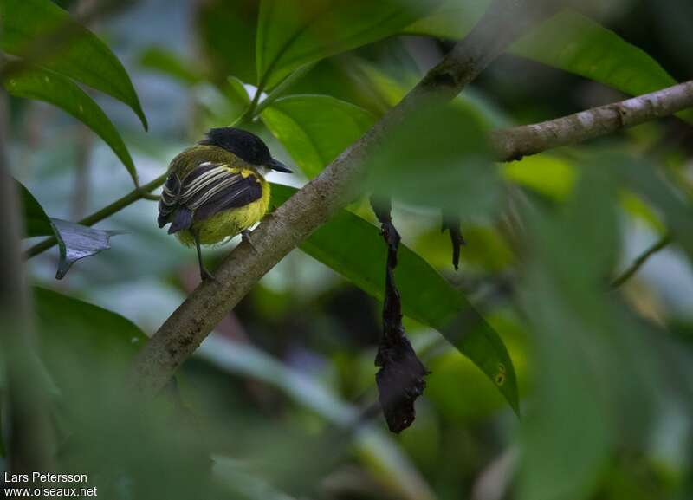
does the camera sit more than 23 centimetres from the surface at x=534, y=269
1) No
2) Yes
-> 2
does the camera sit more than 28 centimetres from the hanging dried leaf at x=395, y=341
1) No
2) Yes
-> 2
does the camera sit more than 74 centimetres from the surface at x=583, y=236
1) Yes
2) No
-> 2
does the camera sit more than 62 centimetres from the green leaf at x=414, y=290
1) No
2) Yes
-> 1
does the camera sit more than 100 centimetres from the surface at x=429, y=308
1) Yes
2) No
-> 2
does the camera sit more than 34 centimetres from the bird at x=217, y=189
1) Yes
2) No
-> 1
